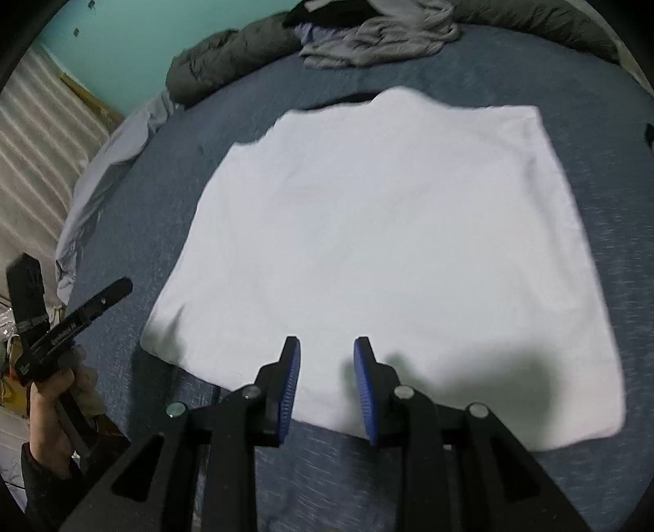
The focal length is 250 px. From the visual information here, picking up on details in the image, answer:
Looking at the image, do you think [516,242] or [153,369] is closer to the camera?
[516,242]

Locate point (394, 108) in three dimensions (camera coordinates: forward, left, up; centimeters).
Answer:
(27.4, -9.1, 23.0)

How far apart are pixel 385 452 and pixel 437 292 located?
0.410 feet

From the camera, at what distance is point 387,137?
0.270 m

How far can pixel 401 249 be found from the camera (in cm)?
20.5

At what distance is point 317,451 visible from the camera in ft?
0.534

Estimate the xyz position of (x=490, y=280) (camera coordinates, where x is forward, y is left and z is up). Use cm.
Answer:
(16.3, -12.5, -0.1)

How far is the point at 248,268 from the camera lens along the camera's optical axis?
262mm

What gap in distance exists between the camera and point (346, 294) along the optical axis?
0.207 metres

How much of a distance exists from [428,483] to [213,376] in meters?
0.225

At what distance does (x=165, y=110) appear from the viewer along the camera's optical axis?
38.02 inches

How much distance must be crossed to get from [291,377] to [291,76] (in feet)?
2.354

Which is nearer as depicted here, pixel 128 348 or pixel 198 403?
pixel 198 403

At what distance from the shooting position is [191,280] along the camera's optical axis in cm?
28.7

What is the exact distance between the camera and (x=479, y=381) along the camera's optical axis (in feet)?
0.456

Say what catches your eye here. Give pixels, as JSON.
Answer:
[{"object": "pale sheet", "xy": [106, 180]}]

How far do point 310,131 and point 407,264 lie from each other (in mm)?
264
